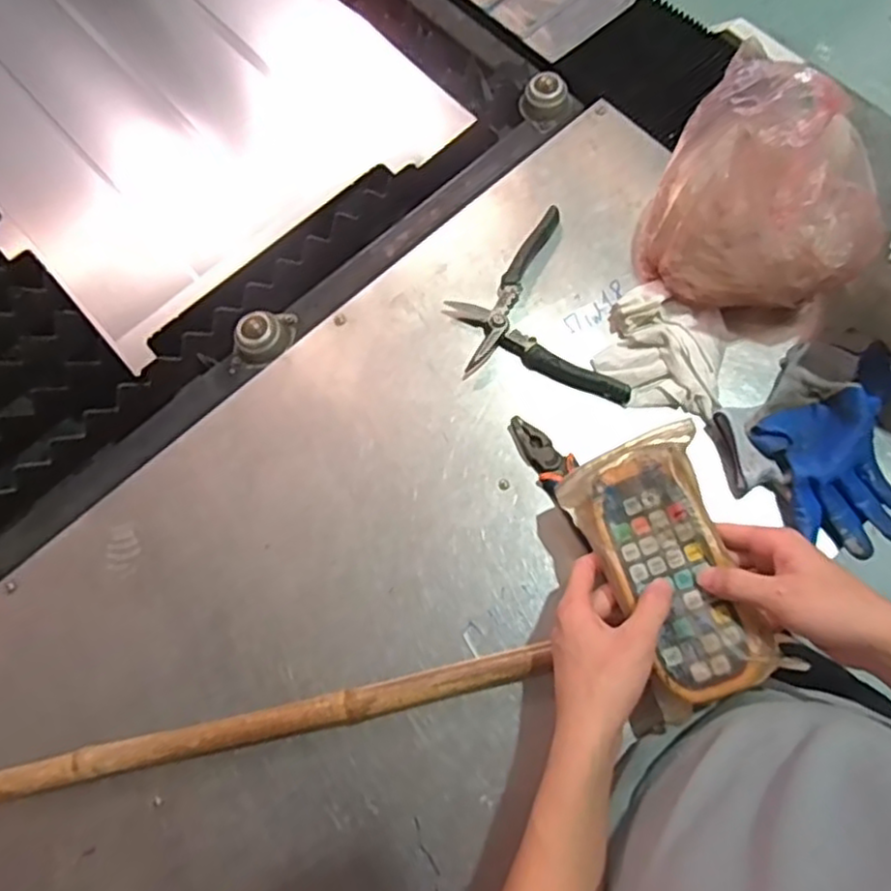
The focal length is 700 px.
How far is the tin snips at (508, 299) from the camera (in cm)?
71.1
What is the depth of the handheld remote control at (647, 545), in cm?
55.1
